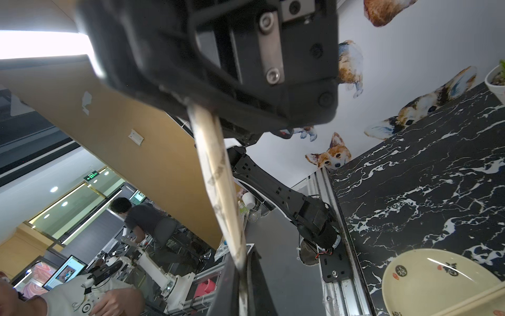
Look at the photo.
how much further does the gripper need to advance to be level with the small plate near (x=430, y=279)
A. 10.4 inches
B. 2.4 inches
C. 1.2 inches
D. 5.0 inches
D
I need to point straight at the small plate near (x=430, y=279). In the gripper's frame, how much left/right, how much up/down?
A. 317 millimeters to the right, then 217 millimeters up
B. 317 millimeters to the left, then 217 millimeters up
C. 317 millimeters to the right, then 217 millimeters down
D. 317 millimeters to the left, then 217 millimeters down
C
